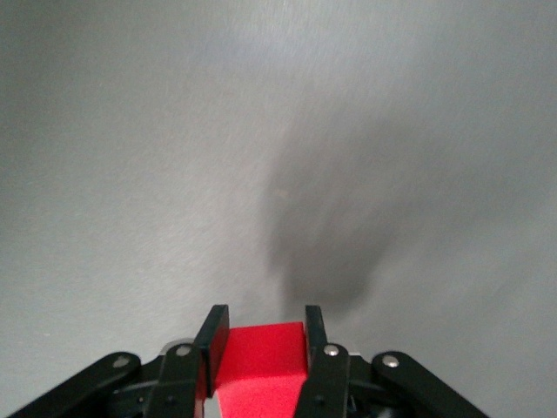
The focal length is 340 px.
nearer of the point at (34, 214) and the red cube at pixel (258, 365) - the red cube at pixel (258, 365)
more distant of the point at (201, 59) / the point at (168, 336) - the point at (168, 336)
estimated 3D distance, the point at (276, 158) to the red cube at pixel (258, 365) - 10.4 centimeters
